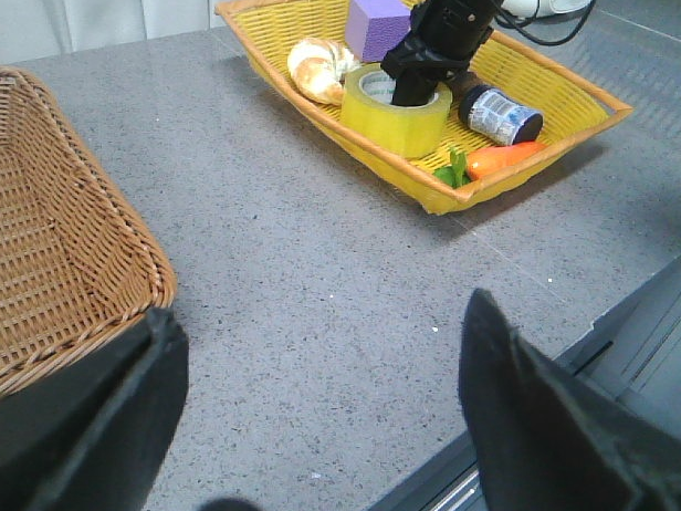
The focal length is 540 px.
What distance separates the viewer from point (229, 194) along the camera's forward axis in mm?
493

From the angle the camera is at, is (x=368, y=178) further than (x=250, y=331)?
Yes

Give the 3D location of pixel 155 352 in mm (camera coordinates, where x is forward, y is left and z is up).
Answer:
(93, 31, -16)

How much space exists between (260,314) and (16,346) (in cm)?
15.3

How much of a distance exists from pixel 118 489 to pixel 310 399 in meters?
0.271

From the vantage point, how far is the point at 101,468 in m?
0.078

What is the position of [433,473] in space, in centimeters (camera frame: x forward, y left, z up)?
(33.8, -5.7, -13.2)

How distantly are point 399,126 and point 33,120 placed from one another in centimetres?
32.3

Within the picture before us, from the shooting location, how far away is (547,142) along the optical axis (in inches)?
23.44

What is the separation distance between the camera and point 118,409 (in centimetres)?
8.1

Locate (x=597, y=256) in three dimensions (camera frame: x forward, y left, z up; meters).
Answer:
(0.477, -0.224, 0.000)

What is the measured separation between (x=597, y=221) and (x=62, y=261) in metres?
0.459

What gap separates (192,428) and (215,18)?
0.614 metres

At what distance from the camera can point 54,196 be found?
42.0 centimetres

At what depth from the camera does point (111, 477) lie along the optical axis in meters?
0.082

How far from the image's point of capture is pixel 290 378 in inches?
14.15

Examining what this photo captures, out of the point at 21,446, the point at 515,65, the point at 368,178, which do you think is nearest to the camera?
the point at 21,446

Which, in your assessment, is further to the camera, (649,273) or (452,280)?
(649,273)

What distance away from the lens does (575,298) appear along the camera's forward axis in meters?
0.438

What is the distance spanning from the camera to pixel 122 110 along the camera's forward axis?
22.81 inches

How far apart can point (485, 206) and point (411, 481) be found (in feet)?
0.906

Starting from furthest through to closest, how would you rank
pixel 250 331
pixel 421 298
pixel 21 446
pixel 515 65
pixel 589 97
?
pixel 515 65 → pixel 589 97 → pixel 421 298 → pixel 250 331 → pixel 21 446

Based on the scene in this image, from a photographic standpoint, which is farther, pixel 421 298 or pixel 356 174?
pixel 356 174
